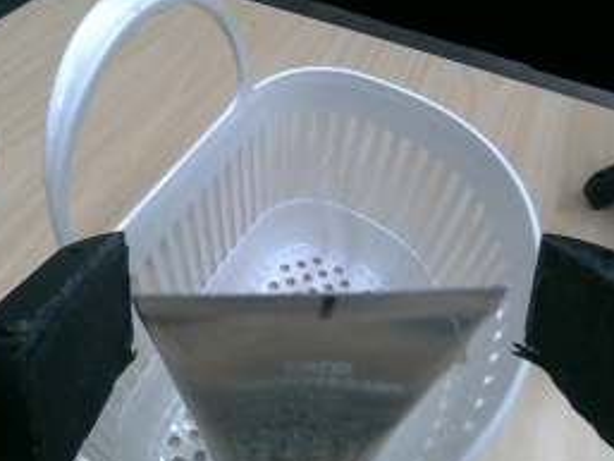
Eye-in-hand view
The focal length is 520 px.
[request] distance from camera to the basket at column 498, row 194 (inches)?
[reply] 7
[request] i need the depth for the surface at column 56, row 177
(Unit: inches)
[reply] 4
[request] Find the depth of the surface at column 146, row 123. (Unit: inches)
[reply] 13
